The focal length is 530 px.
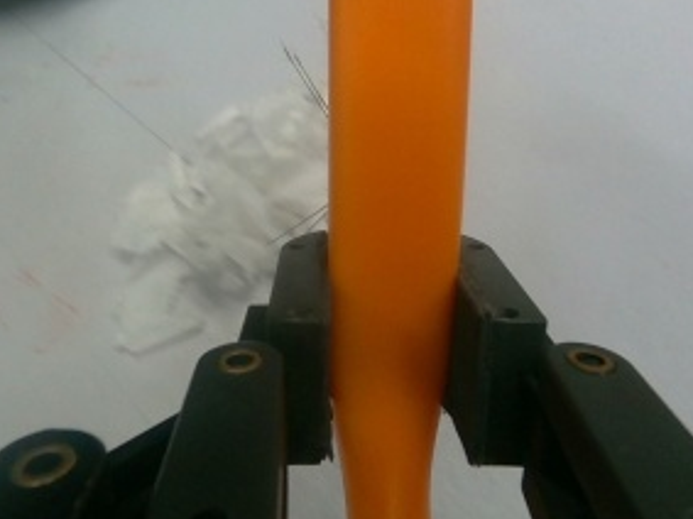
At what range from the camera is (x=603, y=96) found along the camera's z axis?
260 millimetres

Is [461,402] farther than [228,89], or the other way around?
[228,89]

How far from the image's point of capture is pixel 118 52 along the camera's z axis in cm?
31.3

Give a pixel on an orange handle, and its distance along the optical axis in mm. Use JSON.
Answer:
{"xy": [397, 138], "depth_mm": 81}

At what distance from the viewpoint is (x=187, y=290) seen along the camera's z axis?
226 mm

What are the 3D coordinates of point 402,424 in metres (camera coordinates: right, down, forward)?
(0.010, 0.028, 0.092)

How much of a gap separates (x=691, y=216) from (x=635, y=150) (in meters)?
0.04

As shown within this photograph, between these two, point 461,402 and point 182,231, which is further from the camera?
point 182,231

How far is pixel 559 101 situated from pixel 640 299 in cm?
10.7

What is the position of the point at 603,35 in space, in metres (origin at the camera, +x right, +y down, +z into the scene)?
(0.136, -0.119, 0.280)

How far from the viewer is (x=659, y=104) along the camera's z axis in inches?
10.07

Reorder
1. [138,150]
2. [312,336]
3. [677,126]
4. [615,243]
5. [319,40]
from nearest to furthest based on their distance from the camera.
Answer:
[312,336], [615,243], [677,126], [138,150], [319,40]

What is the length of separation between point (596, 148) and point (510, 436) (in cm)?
20.7

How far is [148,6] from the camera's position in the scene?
0.33 m

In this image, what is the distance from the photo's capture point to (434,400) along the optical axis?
0.304ft

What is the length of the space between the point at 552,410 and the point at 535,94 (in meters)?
0.23

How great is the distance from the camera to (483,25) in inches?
11.48

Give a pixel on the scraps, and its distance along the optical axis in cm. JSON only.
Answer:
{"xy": [221, 204], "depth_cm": 25.0}

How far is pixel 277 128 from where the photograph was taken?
0.886 feet
